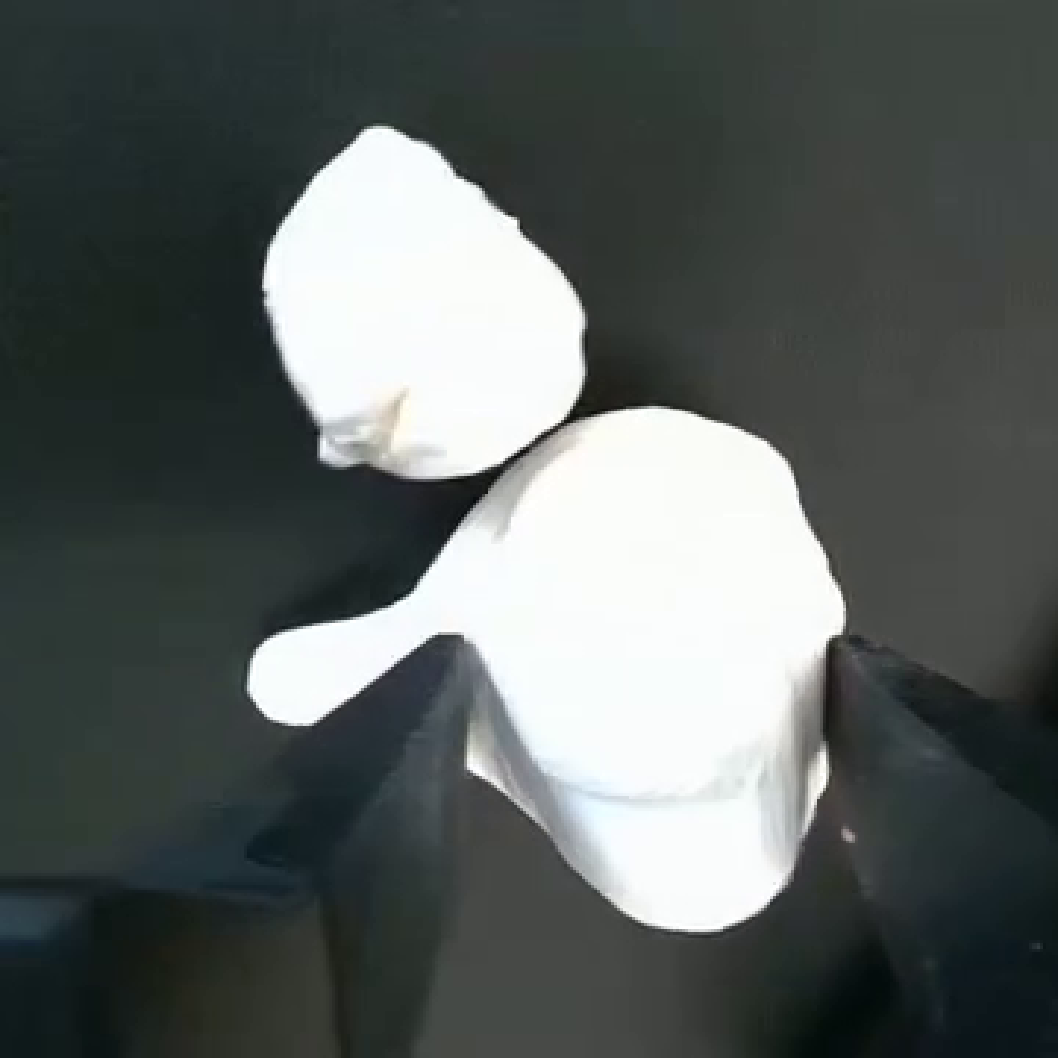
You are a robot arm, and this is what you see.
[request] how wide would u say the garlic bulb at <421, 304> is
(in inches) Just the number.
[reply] 1.3
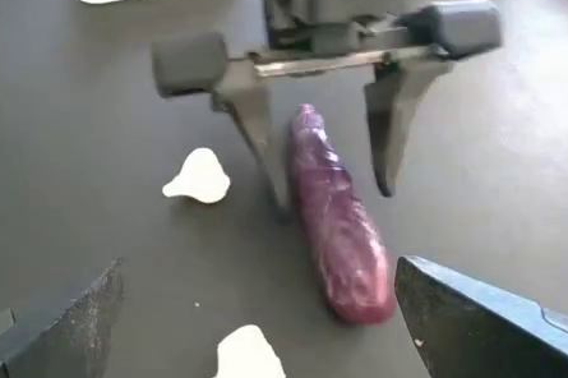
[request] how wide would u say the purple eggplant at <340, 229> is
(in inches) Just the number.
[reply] 1.3
